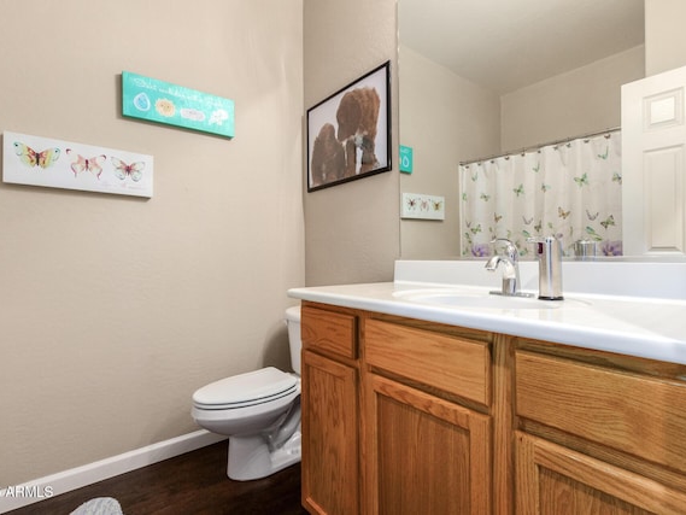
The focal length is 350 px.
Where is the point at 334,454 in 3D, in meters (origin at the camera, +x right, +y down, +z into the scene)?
(-0.03, 0.64, 1.16)

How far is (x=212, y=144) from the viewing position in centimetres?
191

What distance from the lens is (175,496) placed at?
4.87 feet

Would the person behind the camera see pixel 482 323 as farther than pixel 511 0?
No

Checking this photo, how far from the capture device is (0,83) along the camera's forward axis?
4.68 feet

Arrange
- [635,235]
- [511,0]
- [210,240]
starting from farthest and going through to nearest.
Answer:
[210,240]
[511,0]
[635,235]

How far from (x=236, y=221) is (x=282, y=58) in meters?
1.06

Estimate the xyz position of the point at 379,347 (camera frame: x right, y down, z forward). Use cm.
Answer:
(10, 26, 100)

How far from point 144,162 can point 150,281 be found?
0.57m

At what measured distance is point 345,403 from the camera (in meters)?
1.12

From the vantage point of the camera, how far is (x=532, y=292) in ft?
3.75

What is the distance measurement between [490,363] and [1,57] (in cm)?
206

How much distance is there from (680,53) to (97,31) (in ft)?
7.08

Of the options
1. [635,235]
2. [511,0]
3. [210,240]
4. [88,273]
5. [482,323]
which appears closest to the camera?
[482,323]

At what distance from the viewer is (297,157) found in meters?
2.24

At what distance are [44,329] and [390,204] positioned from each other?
5.19 ft

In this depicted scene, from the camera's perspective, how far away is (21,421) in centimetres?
146

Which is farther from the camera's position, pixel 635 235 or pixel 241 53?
pixel 241 53

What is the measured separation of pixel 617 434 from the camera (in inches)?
21.5

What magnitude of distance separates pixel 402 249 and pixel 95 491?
5.50ft

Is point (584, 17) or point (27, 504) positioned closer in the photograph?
point (584, 17)

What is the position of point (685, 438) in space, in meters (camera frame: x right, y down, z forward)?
(0.49, 0.26, 0.49)

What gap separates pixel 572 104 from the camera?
3.75ft
